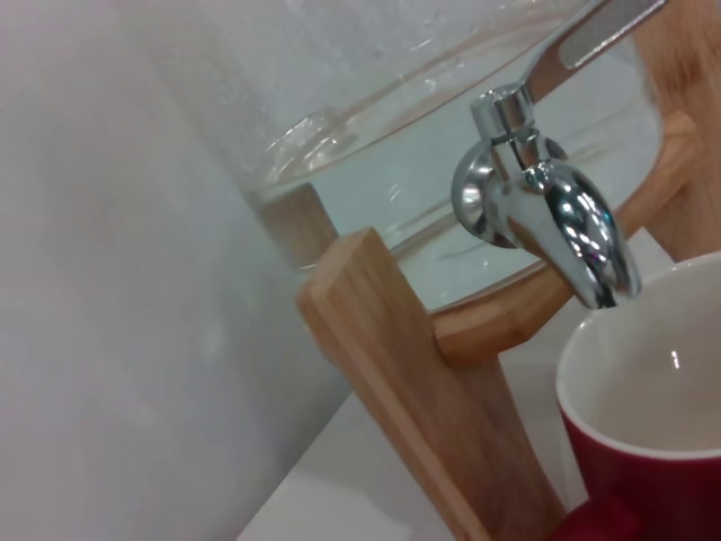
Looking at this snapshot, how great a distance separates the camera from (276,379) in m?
0.39

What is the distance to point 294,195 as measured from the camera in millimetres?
219

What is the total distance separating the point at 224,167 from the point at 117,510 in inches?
7.11

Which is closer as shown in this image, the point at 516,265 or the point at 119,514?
the point at 516,265

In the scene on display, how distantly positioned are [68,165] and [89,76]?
0.04 metres

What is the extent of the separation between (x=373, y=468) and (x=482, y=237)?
0.18 m

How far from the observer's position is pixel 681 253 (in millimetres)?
280

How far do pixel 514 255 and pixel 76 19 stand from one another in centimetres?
23.7

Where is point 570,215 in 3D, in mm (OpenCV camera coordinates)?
(51, -14, 161)

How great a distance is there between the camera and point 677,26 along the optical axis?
0.24 m

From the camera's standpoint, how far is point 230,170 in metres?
0.38

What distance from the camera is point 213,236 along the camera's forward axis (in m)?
0.37

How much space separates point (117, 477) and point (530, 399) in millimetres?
197

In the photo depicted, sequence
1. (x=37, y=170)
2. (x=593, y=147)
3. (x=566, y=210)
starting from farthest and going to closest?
(x=37, y=170)
(x=593, y=147)
(x=566, y=210)

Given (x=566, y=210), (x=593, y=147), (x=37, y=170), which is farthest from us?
(x=37, y=170)

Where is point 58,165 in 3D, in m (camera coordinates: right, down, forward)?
(-0.133, -0.049, 0.313)

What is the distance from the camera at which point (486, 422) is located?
8.73 inches

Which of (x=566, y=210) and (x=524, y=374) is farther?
(x=524, y=374)

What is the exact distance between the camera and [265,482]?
0.38m

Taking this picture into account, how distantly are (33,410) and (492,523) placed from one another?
0.20m

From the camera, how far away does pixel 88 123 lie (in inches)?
12.75

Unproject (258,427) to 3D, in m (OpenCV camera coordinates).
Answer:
(-0.052, 0.085, 0.380)

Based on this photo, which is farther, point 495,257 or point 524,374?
point 524,374
